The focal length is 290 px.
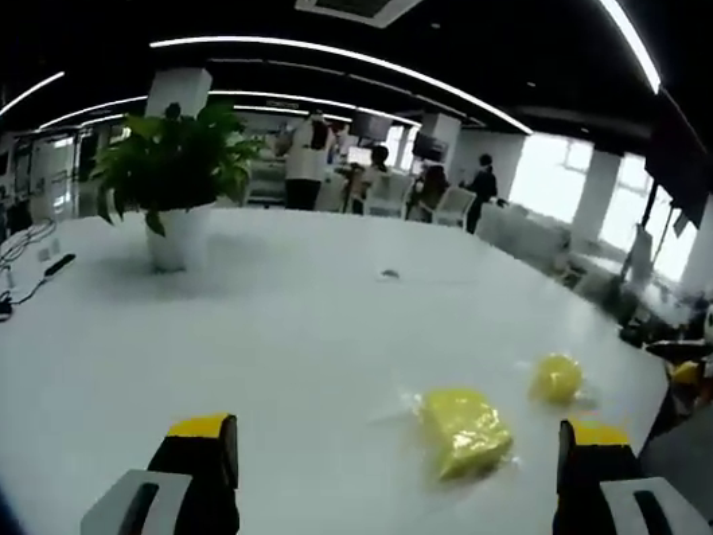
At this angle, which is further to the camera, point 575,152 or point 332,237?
point 575,152

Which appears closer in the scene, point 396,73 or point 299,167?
point 299,167

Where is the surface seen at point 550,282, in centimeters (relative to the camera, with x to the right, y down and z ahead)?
(69.2, 4.6, 85.0)

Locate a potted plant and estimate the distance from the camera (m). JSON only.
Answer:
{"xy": [170, 179], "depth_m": 0.396}

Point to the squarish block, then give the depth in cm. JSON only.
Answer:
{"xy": [462, 426], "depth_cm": 22.2}

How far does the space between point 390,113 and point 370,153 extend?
155.81 inches

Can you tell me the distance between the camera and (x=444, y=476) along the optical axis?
19.9 centimetres

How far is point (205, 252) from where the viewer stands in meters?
0.537

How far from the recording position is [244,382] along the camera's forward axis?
286 mm

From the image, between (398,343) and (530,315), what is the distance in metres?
0.380

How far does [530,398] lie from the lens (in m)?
0.312

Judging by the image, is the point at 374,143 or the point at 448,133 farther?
the point at 448,133

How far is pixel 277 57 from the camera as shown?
377.1 centimetres

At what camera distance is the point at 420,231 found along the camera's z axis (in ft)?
3.648

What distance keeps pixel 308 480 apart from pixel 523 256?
1293 mm

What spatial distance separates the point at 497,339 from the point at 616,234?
185.40 inches

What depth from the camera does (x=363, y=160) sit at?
11.089ft

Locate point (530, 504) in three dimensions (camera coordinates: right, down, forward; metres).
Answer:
(0.158, 0.228, 0.162)

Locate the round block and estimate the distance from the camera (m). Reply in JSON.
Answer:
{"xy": [556, 375], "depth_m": 0.304}

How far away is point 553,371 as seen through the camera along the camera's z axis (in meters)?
0.312
